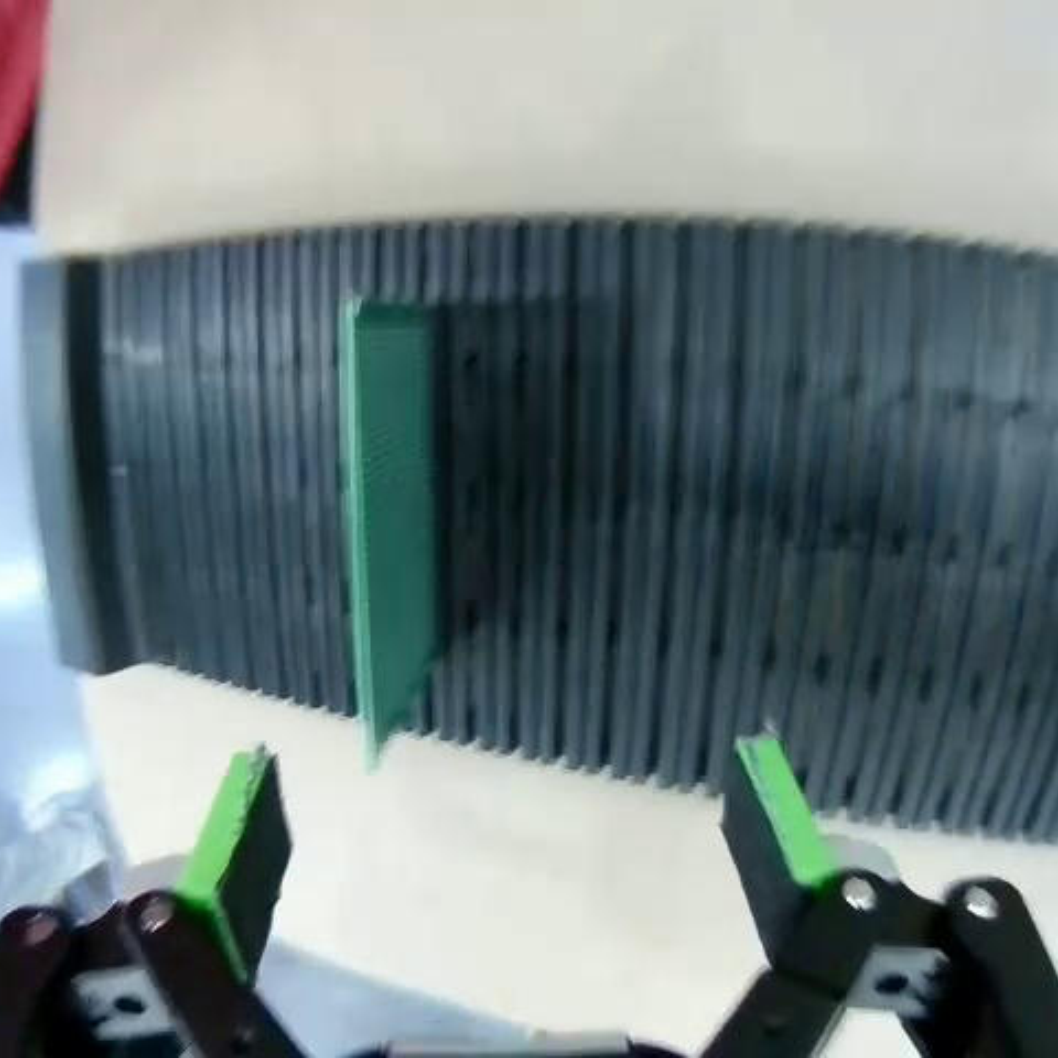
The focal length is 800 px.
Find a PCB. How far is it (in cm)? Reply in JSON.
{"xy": [389, 532], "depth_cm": 21.4}
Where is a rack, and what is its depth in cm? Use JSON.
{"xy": [796, 508], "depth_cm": 21.2}
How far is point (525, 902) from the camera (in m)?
0.304
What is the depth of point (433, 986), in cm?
34.5
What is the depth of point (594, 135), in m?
0.227
